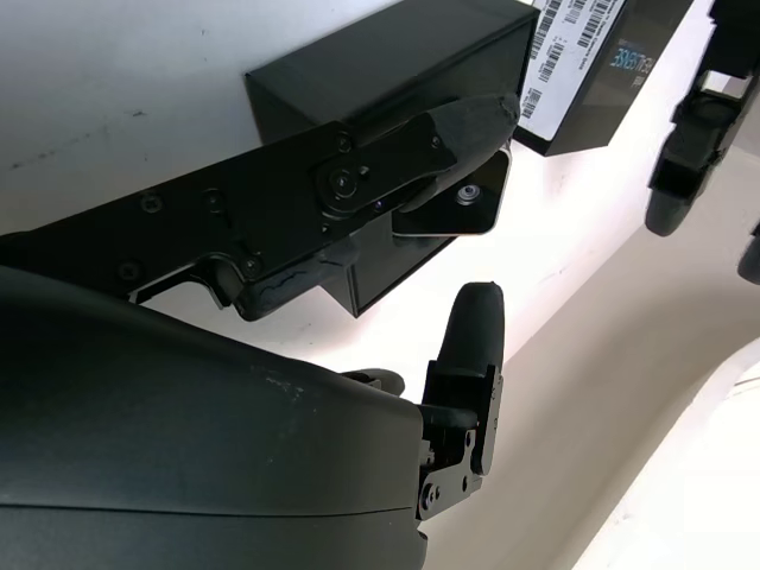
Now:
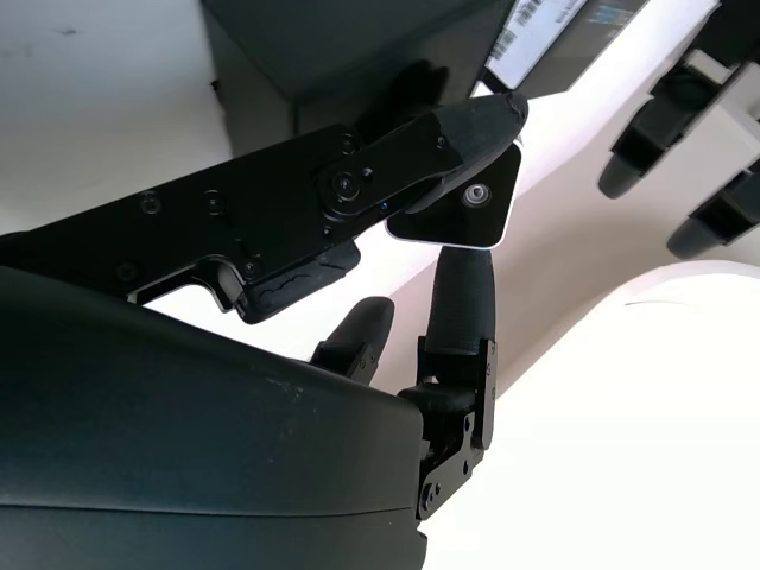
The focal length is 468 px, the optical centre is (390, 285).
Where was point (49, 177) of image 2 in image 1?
hidden
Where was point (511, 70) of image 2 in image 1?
[543, 125]
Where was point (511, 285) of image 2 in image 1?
[598, 379]
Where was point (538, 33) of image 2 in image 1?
[563, 85]
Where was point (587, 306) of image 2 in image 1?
[691, 390]
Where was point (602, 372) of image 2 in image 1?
[733, 467]
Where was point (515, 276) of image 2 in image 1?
[600, 368]
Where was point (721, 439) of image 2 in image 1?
out of view
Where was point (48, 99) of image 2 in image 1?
[120, 174]
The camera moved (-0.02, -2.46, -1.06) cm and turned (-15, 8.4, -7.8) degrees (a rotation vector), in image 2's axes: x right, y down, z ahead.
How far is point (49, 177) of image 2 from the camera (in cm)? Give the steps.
Same point in image 1: hidden, so can't triangulate
Depth by eye ≈ 12.4 cm
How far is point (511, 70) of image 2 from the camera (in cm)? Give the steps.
Same point in image 1: (543, 125)
Lens distortion: small
Without the rotation = (543, 125) rotated by (15, -8.4, 7.8) degrees = (515, 3)
Parallax in y = 3 - 70 = -67 px
Pixels from centre = 3 - 285 = -282 px
Depth = (focal length × move down - pixels from centre × move ahead) / parallax = (468 × (-2.46) - (-282) × (-1.06)) / (-67) = (-1151.28 - 298.92) / (-67) = -1450.2 / (-67) = 21.6 cm
